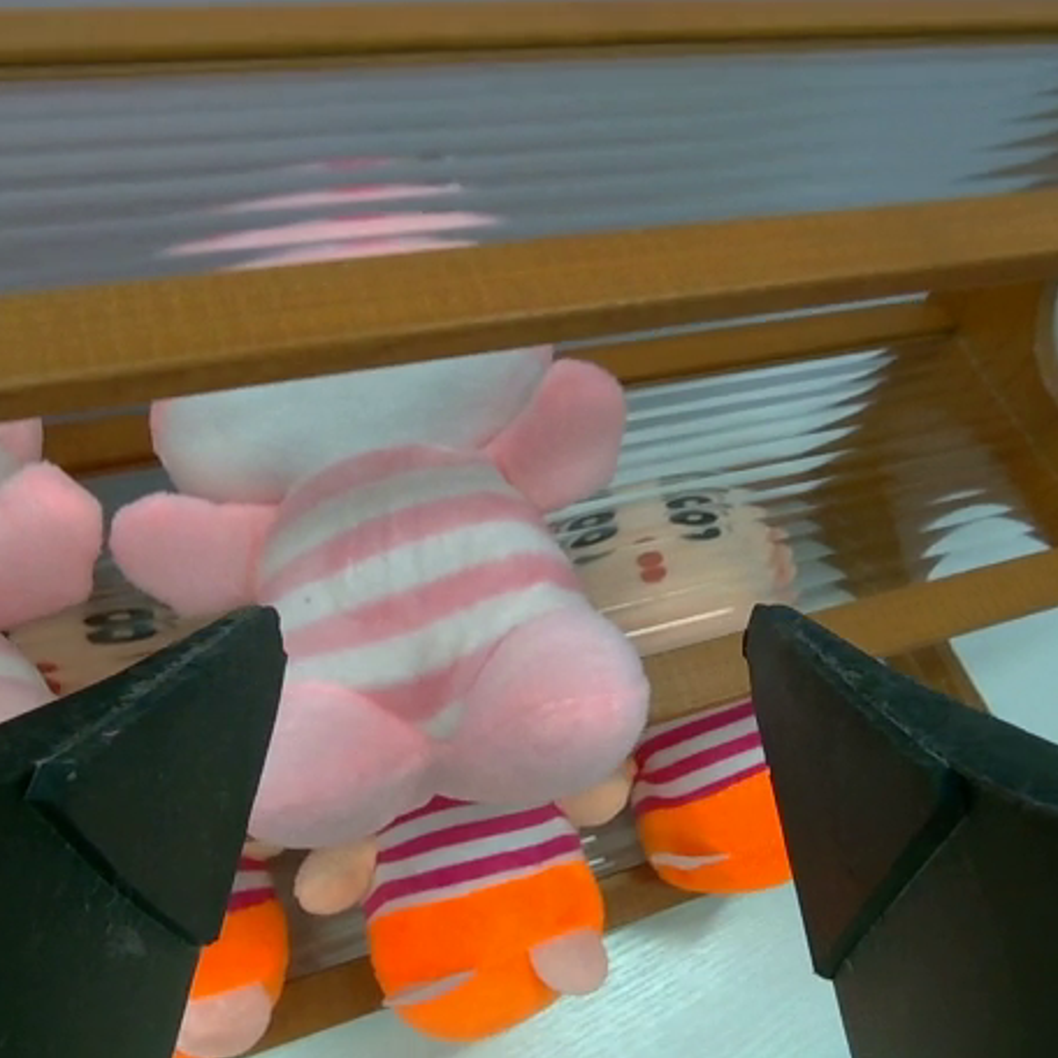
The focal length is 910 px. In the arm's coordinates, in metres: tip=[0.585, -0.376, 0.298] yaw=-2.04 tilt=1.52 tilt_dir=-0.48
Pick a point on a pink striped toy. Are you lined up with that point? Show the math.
Pink striped toy: pixel (370, 506)
Where the gripper would land if it went straight down: (475, 754)
Gap right in the image ~ -0.029 m
Gap up in the image ~ 0.050 m
Image right, in the arm's axes = (cos(yaw), sin(yaw)) = (cos(-2.04), sin(-2.04)) = (-0.452, -0.892)
Image up, in the arm's axes = (-sin(yaw), cos(yaw)) = (0.892, -0.452)
Move = gap right * image right + gap up * image up = -0.029 * (-0.452, -0.892) + 0.050 * (0.892, -0.452) = (0.058, 0.003) m
New position = tip + move = (0.585, -0.376) + (0.058, 0.003) = (0.643, -0.373) m
Distance to move = sqrt(0.058**2 + 0.003**2) = 0.058 m
Lined up (within 0.02 m)? 0.058 >= 0.02, so no
